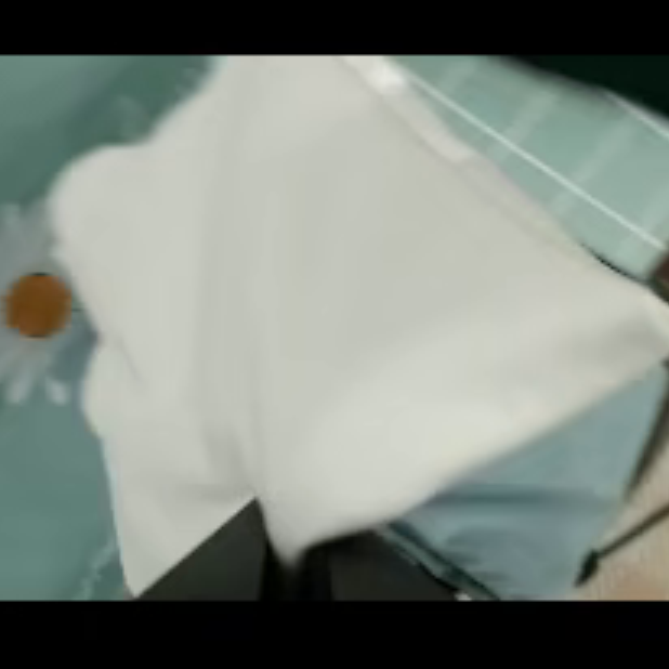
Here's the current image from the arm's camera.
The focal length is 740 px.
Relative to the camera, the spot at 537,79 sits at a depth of 0.48 metres.
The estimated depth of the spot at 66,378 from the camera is 0.47 metres.
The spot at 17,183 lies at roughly 0.46 metres from the camera.
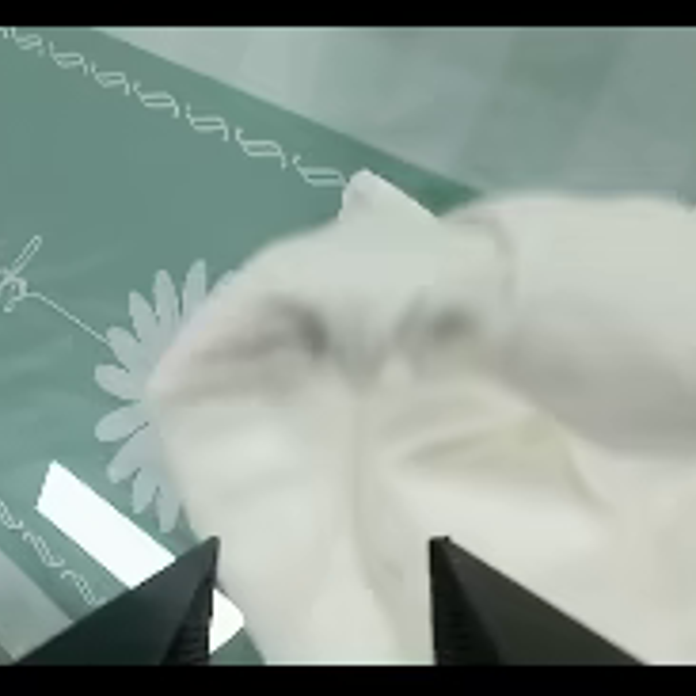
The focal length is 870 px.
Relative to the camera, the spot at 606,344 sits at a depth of 0.31 metres.
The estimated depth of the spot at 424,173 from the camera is 0.37 metres.
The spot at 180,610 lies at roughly 0.15 metres from the camera.
